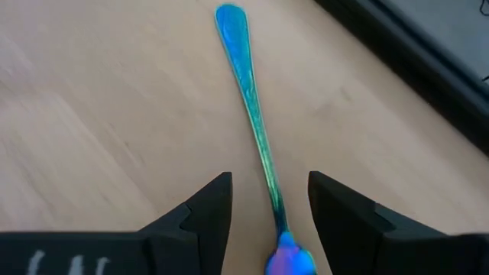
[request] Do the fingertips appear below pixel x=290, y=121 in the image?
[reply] Yes
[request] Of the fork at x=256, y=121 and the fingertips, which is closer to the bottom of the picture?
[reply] The fingertips
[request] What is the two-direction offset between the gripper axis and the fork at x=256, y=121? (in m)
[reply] Left by 0.005 metres, up by 0.021 metres
